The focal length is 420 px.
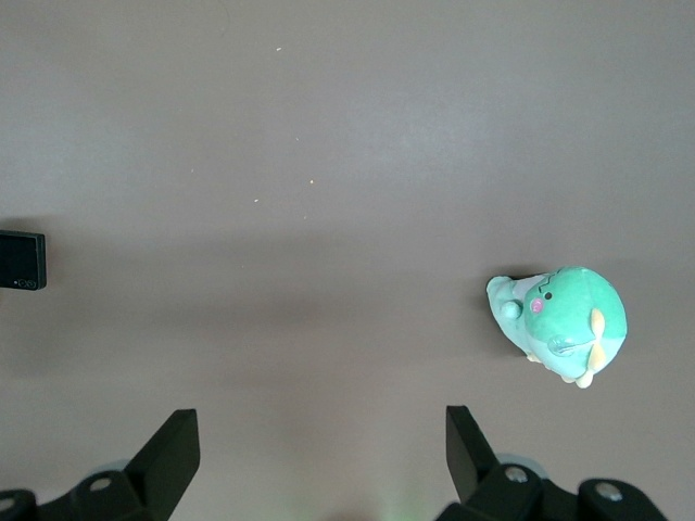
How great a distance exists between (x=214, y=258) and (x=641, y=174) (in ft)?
1.97

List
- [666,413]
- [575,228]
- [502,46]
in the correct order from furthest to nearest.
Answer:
[666,413] > [575,228] > [502,46]

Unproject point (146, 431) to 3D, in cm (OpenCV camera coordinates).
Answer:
(-32.3, 26.8, 65.9)

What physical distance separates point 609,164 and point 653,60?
0.14m

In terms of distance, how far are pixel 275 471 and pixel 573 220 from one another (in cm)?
58.6

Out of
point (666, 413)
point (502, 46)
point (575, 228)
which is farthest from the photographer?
point (666, 413)

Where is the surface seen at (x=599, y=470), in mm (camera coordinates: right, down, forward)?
(387, 323, 645)

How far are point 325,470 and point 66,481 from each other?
1.399 ft

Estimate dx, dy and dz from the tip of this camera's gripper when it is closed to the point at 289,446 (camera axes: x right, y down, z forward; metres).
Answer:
(-0.084, 0.229, 0.491)

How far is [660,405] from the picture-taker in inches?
24.43

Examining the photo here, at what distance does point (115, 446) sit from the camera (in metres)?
0.67

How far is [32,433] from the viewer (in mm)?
669

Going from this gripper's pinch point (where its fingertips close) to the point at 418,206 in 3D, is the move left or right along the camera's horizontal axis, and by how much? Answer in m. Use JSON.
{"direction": "right", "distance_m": 0.105}

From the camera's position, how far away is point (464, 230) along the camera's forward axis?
0.58 m

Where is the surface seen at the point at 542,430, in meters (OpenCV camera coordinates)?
(0.293, 0.256, 0.635)

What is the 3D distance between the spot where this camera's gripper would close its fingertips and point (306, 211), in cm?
44.7

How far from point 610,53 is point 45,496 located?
1074 mm

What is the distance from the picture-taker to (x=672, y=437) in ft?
2.07

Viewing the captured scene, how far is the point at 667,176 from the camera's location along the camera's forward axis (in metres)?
0.56

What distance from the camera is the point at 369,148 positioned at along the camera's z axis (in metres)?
0.57

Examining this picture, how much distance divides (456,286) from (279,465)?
395 mm

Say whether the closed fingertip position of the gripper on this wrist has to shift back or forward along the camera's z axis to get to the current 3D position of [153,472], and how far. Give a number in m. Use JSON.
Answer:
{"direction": "back", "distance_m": 0.048}

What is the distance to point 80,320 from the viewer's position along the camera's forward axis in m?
0.63

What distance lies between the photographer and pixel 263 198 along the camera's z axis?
587mm

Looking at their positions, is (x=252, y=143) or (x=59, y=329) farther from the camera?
(x=59, y=329)

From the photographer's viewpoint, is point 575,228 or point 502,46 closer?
point 502,46

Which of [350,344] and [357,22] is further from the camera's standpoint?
[350,344]
